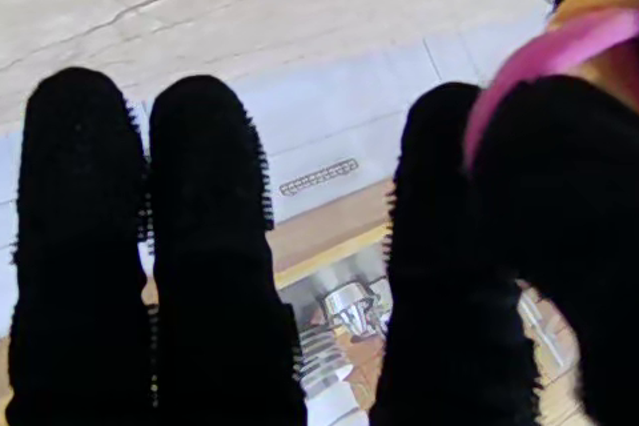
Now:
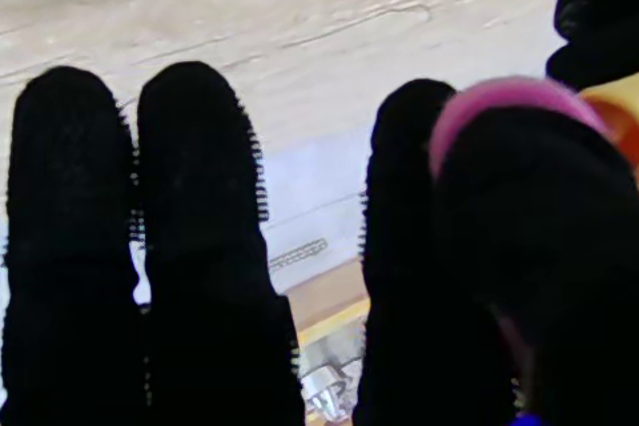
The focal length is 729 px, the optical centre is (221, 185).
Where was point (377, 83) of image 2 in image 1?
[417, 0]
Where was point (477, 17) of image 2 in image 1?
out of view
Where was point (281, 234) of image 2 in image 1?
[310, 155]
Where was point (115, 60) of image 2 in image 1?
out of view
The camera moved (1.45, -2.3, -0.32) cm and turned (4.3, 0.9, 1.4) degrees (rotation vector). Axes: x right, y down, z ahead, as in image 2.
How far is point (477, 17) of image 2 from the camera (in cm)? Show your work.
In image 1: out of view, so can't triangulate
Estimated depth ≈ 43.0 cm
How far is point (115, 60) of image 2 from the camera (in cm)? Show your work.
In image 1: out of view, so can't triangulate
Estimated depth ≈ 26.6 cm
